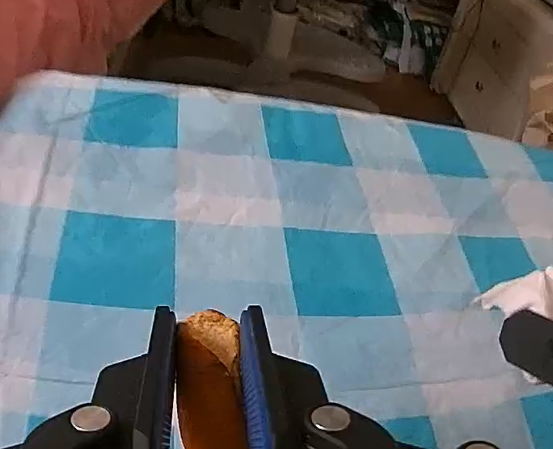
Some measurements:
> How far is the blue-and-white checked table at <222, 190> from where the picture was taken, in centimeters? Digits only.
27.1
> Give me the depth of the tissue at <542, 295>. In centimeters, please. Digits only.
15.1
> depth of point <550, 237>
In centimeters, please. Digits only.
31.4
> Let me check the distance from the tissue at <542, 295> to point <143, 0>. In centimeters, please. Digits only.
63.2
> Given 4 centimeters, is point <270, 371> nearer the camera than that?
No.
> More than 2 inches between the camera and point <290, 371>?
Yes.
